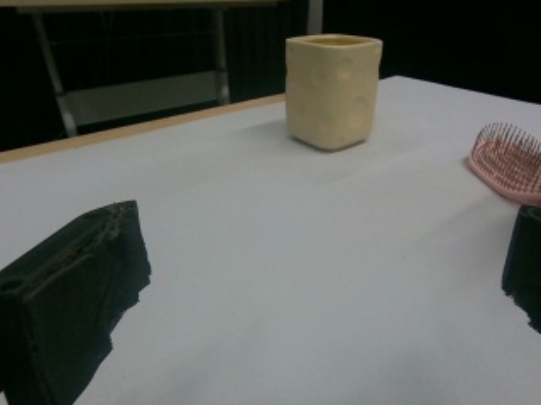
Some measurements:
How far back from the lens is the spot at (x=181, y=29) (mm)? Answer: It's 1816 mm away.
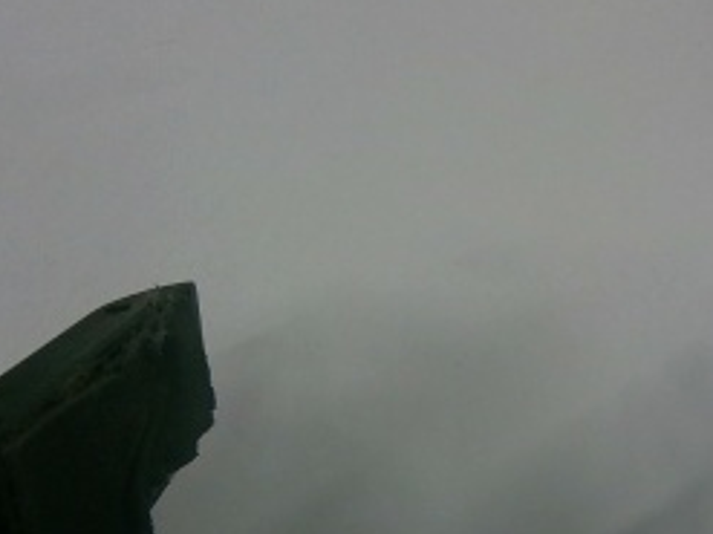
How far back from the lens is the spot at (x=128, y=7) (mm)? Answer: It's 216 mm away.
